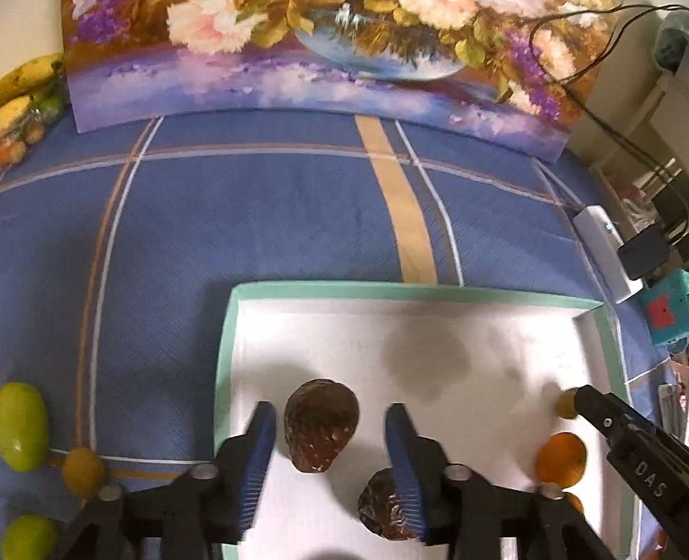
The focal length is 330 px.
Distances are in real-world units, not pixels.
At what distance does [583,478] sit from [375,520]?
0.615ft

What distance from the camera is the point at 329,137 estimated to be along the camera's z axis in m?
0.269

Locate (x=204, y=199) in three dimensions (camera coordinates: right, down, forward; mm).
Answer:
(-96, -58, 206)

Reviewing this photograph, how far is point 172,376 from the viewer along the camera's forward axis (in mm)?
149

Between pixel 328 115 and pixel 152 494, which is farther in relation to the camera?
pixel 328 115

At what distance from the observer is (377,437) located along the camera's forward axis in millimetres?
156

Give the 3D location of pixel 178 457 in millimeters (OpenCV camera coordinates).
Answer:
(-84, 87, 130)

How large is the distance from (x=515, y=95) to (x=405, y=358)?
330mm

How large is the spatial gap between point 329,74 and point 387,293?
22.5 centimetres

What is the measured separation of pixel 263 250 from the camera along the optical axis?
19.5cm

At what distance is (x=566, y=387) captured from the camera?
7.90 inches

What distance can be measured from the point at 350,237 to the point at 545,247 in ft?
0.654

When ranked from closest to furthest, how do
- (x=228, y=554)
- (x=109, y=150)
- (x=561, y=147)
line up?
(x=228, y=554) → (x=109, y=150) → (x=561, y=147)

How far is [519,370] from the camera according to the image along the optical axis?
19.8 cm

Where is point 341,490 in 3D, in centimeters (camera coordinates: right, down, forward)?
(0.0, 10.5, 13.9)

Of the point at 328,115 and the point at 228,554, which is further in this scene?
the point at 328,115

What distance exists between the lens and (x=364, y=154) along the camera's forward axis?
26.4 centimetres

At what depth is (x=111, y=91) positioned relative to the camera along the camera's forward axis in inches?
8.38

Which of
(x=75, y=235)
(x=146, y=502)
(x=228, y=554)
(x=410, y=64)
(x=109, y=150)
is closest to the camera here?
(x=146, y=502)

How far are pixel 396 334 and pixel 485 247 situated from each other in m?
0.113

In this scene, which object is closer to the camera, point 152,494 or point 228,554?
point 152,494

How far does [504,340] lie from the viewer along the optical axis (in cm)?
20.6

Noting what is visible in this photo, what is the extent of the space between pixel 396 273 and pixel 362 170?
0.097 meters
